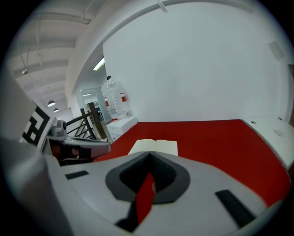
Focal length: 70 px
Along the camera's viewing axis, the point at (148, 141) is 48.4 centimetres out.
Between the notebook at pixel (154, 146) and the point at (101, 106), the greater distance from the camera belongs to the point at (101, 106).
In the real scene, the notebook at pixel (154, 146) and the point at (148, 141) are separated by 7.1 centimetres, point to point.
The picture puts the point at (88, 105) at a depth of 157.0 centimetres.
The distance between the lens and the point at (202, 87) is 48.3 centimetres.
Measured from the camera, the point at (96, 93) sits behind the point at (209, 107) by 318.8 centimetres.
The distance between the lens and the point at (99, 66) is 246.7 centimetres.
